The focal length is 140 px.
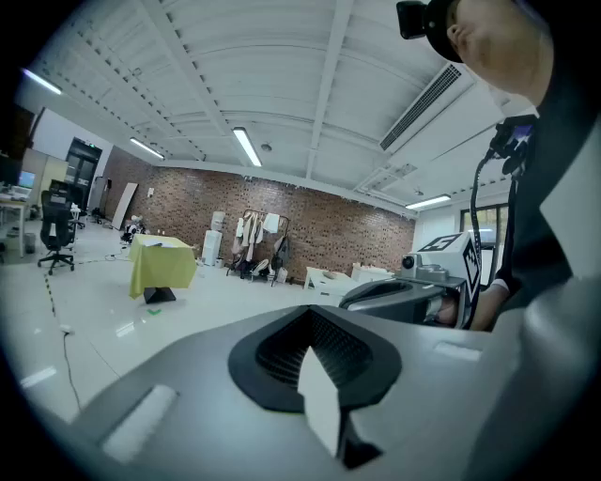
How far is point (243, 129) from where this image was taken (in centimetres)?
171.7

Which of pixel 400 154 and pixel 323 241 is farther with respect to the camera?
pixel 323 241

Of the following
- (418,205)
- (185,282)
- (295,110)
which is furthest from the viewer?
(418,205)

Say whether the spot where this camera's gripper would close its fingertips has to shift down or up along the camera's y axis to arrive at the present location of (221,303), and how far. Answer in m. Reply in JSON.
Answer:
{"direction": "down", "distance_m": 0.883}

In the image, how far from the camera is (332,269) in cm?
359.1

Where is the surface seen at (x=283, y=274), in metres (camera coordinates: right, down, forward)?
(-0.491, 0.904, 3.390)

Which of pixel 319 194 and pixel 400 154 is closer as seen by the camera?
pixel 400 154

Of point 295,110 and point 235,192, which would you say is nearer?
point 295,110

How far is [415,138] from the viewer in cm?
123.1

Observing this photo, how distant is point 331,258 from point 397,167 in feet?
8.329

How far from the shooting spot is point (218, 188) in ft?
11.344

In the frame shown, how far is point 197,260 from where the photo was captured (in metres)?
2.963

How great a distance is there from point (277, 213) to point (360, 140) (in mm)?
2423

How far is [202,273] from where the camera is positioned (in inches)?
99.48

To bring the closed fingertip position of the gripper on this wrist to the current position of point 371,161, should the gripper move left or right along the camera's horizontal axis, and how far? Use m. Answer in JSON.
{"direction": "right", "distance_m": 1.336}

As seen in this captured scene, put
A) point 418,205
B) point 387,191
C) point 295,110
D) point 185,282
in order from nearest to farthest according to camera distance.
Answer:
point 185,282 → point 295,110 → point 418,205 → point 387,191

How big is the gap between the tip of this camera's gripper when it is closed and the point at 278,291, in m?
2.905

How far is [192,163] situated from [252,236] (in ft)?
10.784

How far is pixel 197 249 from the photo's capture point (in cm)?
306.3

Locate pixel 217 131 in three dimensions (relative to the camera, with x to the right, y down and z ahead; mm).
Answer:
(-1826, -2254, 2344)

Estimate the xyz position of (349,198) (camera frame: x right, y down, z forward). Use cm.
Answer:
(123.2, -103.8, 360.7)

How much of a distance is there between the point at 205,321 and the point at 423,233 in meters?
5.131

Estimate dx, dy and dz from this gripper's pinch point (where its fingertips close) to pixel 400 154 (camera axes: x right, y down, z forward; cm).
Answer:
(135.8, -122.6, 149.7)

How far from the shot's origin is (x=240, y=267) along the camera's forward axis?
2.993 m

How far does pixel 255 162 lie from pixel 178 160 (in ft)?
10.521

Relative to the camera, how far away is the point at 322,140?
7.329ft

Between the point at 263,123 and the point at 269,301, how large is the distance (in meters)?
3.071
